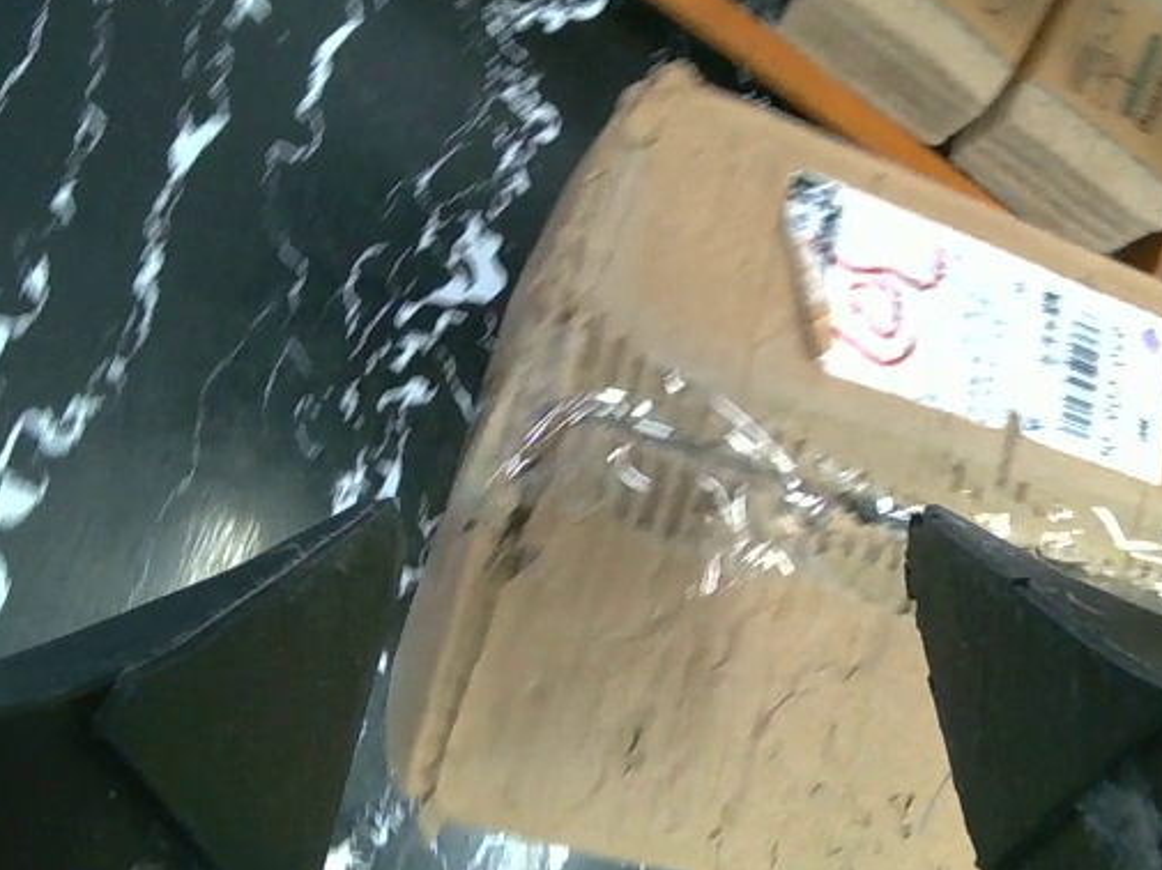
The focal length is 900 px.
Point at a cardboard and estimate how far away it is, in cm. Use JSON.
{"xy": [742, 737], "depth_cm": 20.7}
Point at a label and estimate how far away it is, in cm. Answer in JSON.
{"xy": [942, 323], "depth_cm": 23.9}
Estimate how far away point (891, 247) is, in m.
0.238
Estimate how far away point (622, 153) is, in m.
0.219
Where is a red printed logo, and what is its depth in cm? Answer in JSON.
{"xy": [870, 300], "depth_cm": 23.4}
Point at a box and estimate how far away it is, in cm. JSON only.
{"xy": [1135, 107], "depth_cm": 42.8}
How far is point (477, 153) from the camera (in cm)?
40.5
